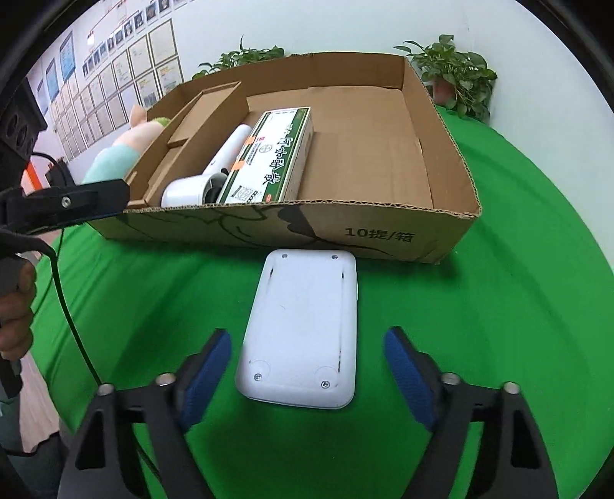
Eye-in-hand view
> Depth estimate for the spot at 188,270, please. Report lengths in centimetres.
20.8
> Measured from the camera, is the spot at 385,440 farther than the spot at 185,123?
no
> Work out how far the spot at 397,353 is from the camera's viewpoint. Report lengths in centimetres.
9.3
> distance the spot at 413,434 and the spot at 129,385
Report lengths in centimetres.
21.9
